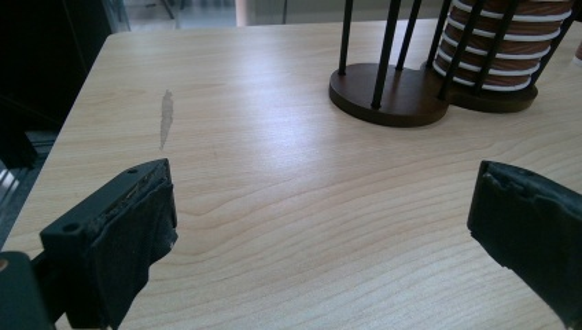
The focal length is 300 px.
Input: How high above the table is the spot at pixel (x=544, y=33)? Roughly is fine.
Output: 7 centimetres
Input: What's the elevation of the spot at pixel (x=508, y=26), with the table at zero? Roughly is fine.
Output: 7 centimetres
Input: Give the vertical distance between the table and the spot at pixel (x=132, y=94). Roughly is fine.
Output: 0 centimetres
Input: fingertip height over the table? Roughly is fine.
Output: 5 centimetres
